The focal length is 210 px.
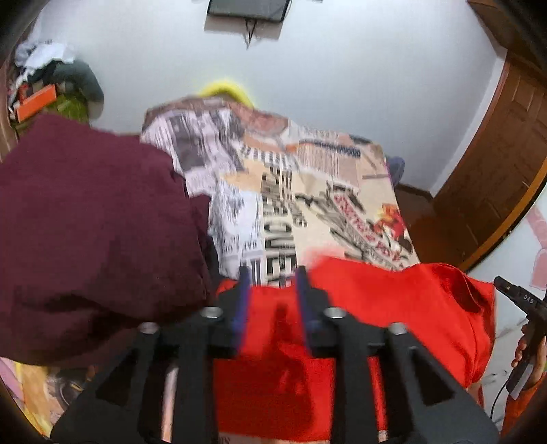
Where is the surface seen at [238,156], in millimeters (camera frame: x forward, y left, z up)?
(439, 76, 144)

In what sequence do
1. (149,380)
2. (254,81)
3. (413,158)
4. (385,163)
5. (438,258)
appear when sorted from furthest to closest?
(413,158) → (438,258) → (254,81) → (385,163) → (149,380)

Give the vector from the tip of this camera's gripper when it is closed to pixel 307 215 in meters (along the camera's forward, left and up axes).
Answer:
(0.231, -0.060, 0.047)

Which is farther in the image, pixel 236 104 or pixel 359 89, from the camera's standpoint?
pixel 359 89

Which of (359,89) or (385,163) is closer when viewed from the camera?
(385,163)

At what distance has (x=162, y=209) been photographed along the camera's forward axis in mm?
101

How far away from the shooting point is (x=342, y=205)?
1.551 feet

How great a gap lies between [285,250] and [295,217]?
7.9cm

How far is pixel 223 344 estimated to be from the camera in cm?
6.2

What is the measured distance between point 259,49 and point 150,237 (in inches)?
47.65

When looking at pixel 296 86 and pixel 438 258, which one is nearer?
pixel 296 86

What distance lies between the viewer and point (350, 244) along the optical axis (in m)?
0.343

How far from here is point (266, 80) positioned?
100.0 centimetres

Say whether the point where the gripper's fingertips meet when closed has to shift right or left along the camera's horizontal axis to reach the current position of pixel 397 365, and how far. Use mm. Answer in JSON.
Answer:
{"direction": "right", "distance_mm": 39}

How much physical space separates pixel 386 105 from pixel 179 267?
1.549m

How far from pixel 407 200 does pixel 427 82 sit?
106.2 cm

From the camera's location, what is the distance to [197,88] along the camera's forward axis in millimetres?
982

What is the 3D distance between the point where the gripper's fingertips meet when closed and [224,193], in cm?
25.0

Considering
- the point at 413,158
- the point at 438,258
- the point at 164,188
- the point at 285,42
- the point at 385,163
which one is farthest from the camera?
the point at 413,158

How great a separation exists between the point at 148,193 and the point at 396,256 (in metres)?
0.433

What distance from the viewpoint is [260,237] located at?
0.293m

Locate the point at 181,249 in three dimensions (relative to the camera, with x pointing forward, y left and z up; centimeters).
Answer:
(9.5, 4.5, -1.3)

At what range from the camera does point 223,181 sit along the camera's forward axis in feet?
1.216

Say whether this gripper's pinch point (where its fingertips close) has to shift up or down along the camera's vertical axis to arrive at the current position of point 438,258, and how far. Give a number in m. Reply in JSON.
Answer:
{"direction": "down", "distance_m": 0.243}

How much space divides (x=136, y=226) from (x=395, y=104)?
1597 mm

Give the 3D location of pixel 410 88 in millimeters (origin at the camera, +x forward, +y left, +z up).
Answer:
(1001, -950, 924)

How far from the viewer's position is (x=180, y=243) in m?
0.096
